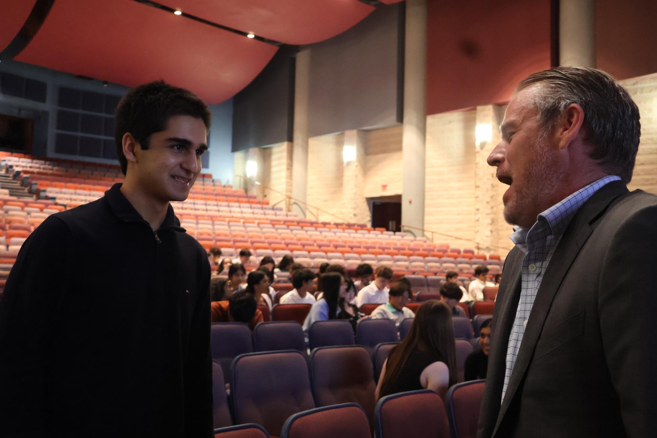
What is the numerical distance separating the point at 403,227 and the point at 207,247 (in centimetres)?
760

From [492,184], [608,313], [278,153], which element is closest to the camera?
[608,313]

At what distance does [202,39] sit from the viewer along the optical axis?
52.8 ft

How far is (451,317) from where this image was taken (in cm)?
316

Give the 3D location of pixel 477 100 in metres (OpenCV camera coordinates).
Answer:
(3.98, -3.17, 14.45)

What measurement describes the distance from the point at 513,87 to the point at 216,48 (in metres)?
8.89

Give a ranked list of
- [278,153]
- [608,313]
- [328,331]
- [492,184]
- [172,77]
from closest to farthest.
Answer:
[608,313]
[328,331]
[492,184]
[172,77]
[278,153]

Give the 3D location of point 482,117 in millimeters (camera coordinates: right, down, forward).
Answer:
(4075, -2686, 14320)

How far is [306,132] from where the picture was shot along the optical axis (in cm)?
1916

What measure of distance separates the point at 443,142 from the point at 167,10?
8659 millimetres

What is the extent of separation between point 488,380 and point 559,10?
14.1m

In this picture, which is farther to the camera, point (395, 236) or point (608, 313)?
point (395, 236)

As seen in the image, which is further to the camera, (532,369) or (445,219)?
(445,219)

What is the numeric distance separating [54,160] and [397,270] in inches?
522

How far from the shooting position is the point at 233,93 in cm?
1902

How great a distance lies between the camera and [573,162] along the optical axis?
111 centimetres

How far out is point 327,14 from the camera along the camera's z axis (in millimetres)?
14656

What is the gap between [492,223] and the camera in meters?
14.3

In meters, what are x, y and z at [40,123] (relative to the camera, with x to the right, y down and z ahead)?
(-10.12, -3.37, 19.00)

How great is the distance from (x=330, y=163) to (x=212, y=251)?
38.4 feet

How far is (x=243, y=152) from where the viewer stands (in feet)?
72.8

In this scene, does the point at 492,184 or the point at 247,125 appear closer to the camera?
the point at 492,184

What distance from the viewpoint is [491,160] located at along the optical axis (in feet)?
4.00
